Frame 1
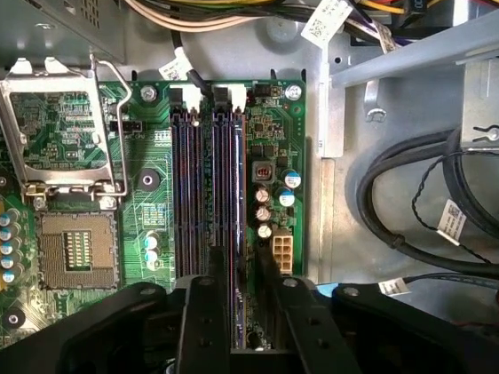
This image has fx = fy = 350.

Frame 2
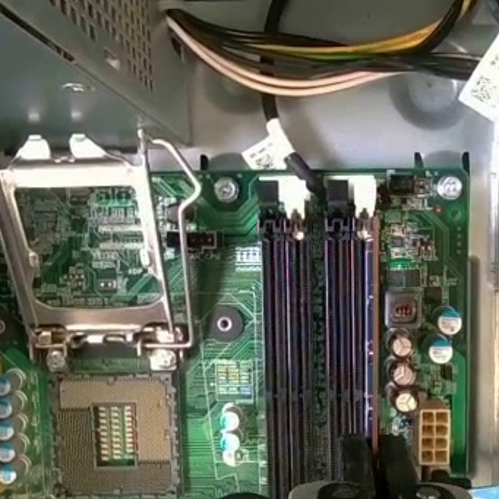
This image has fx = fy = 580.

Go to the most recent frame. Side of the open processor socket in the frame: left.
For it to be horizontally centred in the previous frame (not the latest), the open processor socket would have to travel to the right.
